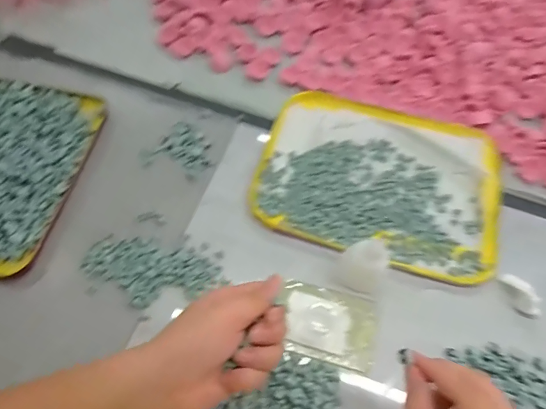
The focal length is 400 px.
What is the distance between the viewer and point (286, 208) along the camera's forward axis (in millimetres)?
447

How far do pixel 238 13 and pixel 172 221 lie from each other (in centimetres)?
35.2

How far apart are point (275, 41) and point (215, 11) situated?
108mm

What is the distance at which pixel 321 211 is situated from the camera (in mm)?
445

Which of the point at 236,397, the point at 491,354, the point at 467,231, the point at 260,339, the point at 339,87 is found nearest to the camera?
the point at 260,339

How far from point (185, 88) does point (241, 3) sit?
0.182 m

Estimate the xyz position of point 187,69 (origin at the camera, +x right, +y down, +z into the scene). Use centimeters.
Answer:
(-11.7, -18.5, 54.5)

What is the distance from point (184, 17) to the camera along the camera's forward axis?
58.0 centimetres

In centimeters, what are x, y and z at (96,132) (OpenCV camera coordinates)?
(-21.1, -8.6, 47.6)

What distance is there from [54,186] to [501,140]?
0.539 meters

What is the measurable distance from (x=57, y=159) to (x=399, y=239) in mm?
391

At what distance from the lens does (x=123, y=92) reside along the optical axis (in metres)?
0.527

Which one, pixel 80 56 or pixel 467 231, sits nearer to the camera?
pixel 467 231

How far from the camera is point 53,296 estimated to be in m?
0.413

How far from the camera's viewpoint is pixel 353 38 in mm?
584

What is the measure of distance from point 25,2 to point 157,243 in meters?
0.436

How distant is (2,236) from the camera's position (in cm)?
40.0

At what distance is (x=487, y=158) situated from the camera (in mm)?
482

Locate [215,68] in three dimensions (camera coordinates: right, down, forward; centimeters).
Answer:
(-8.0, -18.7, 55.0)

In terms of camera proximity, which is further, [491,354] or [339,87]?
[339,87]

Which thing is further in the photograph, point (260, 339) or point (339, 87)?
point (339, 87)

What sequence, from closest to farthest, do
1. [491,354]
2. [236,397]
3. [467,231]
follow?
[236,397]
[491,354]
[467,231]

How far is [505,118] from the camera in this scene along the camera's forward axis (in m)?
0.533
